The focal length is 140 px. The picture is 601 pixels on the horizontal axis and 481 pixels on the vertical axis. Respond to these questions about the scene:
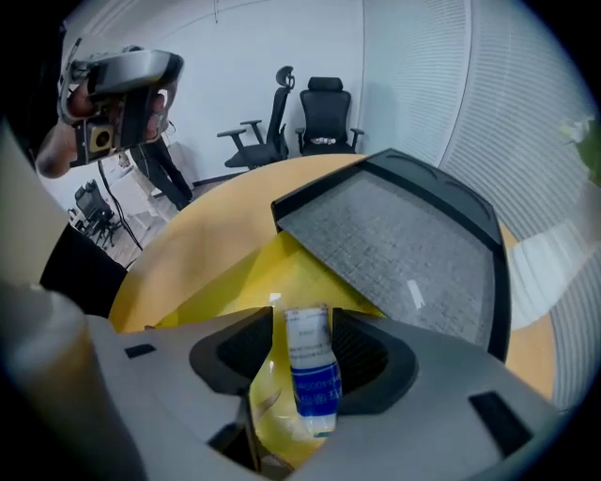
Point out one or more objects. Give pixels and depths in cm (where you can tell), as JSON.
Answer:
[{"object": "bottle", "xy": [305, 350], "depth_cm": 8.1}, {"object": "blue label", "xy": [310, 376]}]

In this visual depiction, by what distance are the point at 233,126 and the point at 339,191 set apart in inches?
73.01

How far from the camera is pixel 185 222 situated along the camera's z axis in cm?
22.7

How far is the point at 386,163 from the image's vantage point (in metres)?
0.161

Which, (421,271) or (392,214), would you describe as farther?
(392,214)

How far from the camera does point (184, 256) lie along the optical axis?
18.4 cm

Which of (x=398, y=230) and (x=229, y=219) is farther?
(x=229, y=219)

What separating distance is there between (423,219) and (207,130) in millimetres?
2063

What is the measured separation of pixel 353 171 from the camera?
0.158m

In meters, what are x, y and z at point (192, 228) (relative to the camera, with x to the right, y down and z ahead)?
(-0.191, -0.020, 0.216)

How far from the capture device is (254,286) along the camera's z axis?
0.147 metres

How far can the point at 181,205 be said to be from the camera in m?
1.269

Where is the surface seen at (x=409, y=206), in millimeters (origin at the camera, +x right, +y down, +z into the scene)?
(117, -36, 128)

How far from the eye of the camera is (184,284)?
0.514 ft

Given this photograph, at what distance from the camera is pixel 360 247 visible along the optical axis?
0.103m

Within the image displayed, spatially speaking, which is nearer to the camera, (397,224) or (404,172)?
(397,224)

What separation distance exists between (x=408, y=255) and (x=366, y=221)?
45mm

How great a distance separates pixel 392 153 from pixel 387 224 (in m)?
0.166
